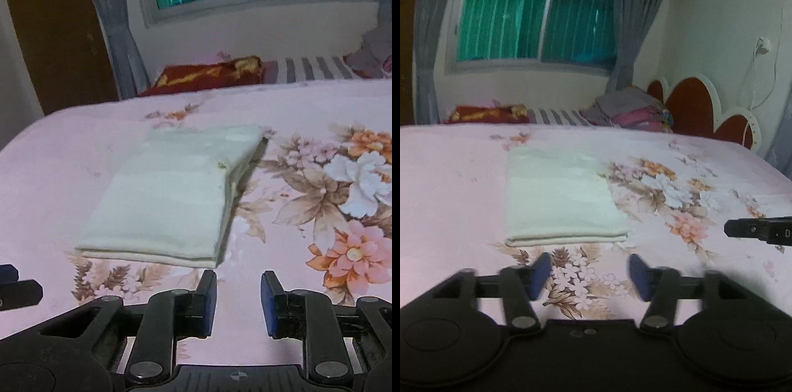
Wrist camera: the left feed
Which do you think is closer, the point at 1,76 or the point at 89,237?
the point at 89,237

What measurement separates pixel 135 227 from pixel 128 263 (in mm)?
44

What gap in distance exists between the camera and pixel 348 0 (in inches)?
63.36

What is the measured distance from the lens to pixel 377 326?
0.216 feet

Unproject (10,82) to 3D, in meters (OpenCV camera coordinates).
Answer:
(-1.687, -0.998, 2.333)

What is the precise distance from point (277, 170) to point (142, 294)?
25.0 centimetres

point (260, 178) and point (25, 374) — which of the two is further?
point (260, 178)

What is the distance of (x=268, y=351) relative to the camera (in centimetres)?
23.2

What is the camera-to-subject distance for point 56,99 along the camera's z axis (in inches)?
99.93

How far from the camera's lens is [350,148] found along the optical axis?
1.434 feet

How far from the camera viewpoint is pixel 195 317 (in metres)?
0.093

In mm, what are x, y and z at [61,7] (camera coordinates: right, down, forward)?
(-1109, -1465, 2010)

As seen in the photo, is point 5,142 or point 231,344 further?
point 5,142

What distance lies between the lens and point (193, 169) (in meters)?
0.424

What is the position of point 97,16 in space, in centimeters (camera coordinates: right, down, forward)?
(-77.8, -132.2, 199.8)

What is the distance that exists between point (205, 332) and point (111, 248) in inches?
11.41

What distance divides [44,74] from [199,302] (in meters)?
2.892

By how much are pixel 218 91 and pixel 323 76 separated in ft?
3.520

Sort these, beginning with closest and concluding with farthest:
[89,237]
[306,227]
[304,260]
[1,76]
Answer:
[304,260] < [306,227] < [89,237] < [1,76]

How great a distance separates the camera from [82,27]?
2085mm

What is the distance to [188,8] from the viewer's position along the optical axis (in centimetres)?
193.0

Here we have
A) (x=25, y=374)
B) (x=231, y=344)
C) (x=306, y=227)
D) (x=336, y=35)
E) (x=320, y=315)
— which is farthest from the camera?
(x=336, y=35)

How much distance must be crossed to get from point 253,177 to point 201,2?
1953mm
